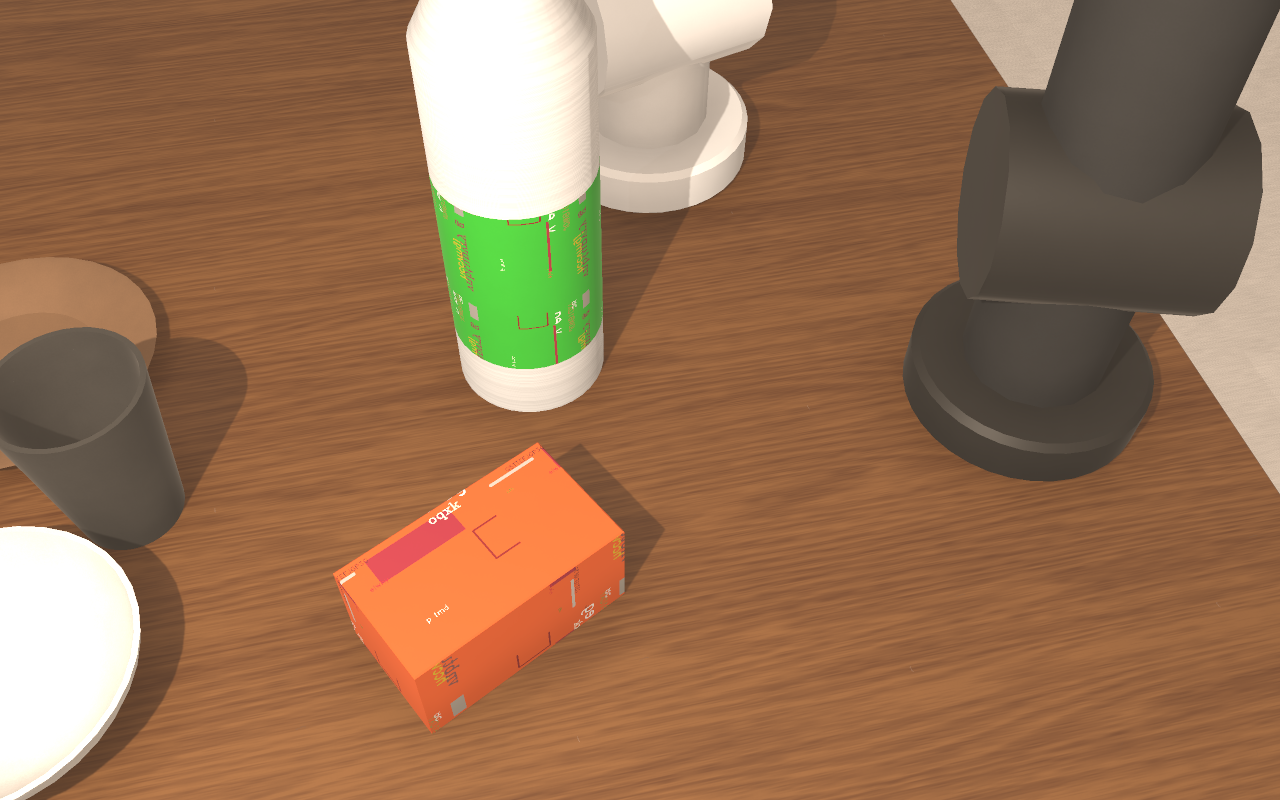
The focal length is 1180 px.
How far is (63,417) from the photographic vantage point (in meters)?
0.623

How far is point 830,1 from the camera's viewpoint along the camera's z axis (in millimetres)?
965

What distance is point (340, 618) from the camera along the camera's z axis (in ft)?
2.017

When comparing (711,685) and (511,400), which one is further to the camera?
(511,400)

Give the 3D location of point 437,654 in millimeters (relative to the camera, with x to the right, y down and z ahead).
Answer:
(-92, 116, 534)

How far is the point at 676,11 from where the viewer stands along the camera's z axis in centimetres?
70.3

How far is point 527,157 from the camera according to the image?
54.9 cm

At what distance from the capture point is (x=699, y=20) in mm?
714

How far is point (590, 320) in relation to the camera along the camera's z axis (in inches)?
26.28

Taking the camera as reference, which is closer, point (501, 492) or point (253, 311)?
point (501, 492)

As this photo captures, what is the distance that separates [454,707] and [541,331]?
20.4cm

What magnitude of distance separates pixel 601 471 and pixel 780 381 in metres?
0.127

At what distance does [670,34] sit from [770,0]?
7.2 cm

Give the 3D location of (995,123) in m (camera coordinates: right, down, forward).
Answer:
(0.175, -0.136, 0.580)

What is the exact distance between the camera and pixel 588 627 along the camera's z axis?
61.3 cm

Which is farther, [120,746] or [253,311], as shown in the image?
[253,311]

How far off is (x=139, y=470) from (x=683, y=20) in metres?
0.401

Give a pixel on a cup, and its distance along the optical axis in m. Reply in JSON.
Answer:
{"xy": [72, 405], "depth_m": 0.623}
